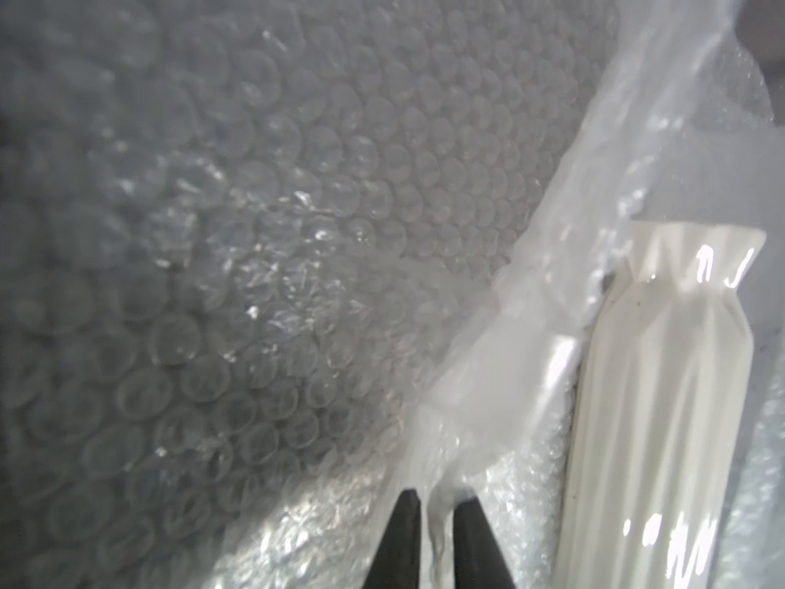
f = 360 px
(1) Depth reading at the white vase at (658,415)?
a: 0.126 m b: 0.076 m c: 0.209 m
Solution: a
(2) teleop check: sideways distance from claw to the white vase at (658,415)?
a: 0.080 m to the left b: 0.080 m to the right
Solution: b
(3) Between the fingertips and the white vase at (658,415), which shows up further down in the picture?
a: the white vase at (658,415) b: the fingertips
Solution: b
